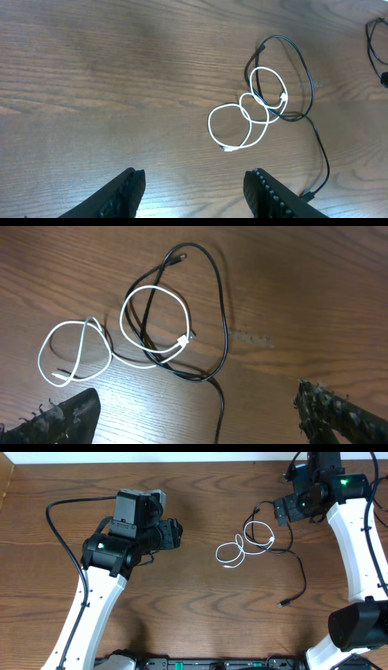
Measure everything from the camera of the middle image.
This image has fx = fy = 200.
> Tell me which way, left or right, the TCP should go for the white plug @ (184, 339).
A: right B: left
B: left
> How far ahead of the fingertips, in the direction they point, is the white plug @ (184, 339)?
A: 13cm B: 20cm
B: 20cm
